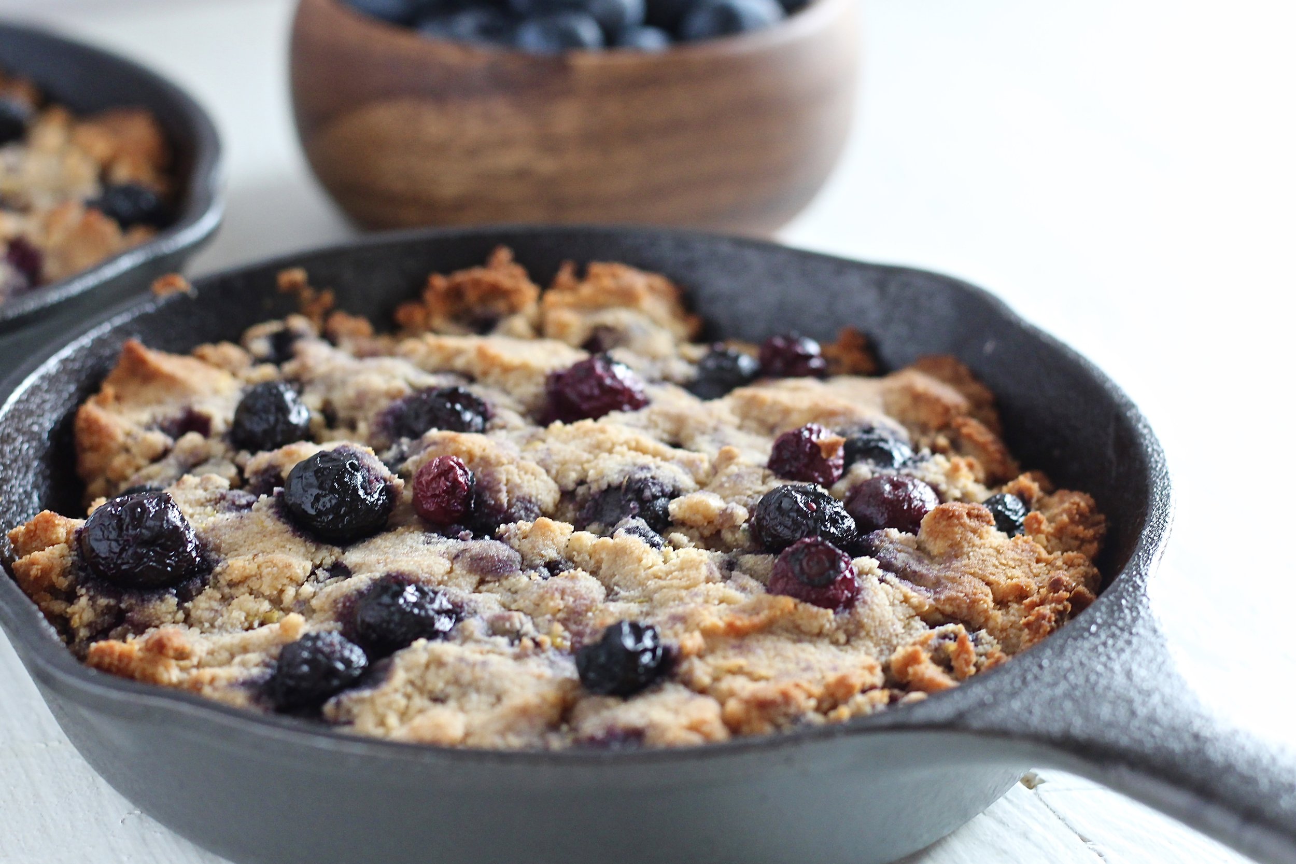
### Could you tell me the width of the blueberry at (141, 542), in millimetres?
16 mm

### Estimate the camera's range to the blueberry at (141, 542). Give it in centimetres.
25.4 cm

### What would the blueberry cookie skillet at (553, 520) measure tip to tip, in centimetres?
14.1 cm

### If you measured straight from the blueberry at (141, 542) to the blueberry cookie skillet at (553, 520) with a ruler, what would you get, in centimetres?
5.3 cm

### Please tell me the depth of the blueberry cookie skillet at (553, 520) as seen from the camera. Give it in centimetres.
27.1 cm

